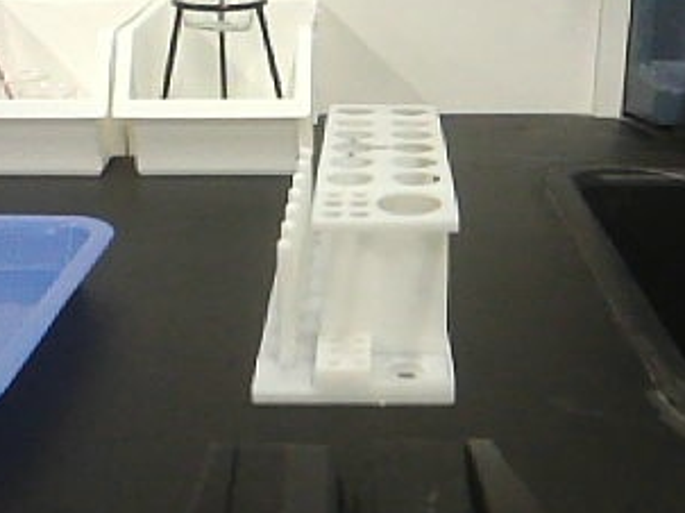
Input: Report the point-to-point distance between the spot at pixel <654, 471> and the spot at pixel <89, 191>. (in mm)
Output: roughly 528 mm
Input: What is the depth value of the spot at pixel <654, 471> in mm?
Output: The spot at pixel <654, 471> sits about 491 mm away.
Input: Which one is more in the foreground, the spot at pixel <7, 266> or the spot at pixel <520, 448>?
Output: The spot at pixel <520, 448> is the nearer one.
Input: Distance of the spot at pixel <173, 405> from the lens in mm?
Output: Close to 551 mm.
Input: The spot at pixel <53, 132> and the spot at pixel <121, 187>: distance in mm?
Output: I get 74 mm.
